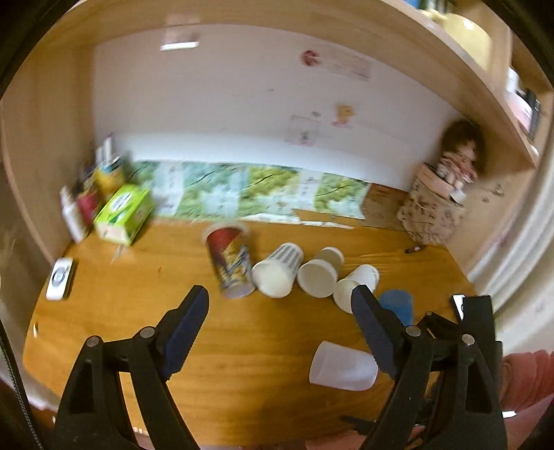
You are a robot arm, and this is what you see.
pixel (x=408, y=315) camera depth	302mm
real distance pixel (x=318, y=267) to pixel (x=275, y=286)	76mm
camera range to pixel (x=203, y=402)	199mm
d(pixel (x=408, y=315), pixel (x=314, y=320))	170mm
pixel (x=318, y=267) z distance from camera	339mm
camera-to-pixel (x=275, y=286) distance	337mm
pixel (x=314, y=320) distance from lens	329mm
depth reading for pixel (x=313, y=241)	475mm
